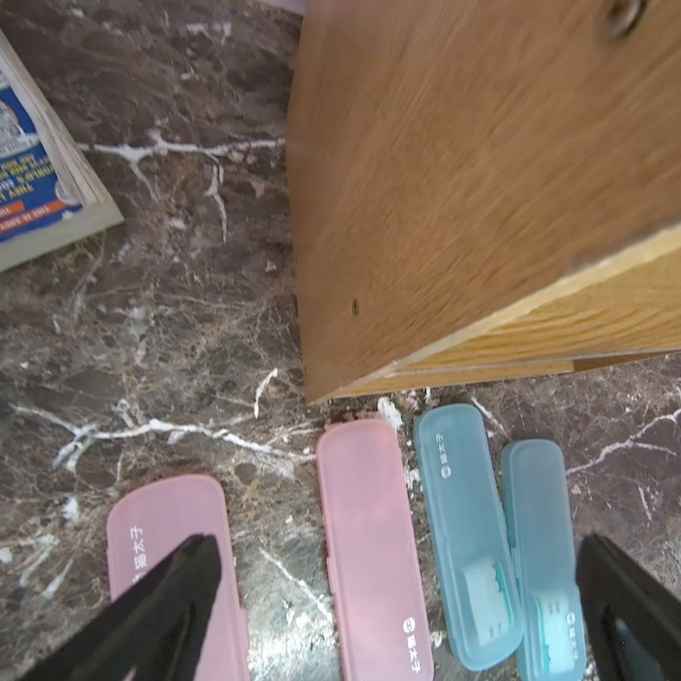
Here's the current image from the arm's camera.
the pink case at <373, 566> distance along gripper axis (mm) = 143
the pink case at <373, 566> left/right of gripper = left
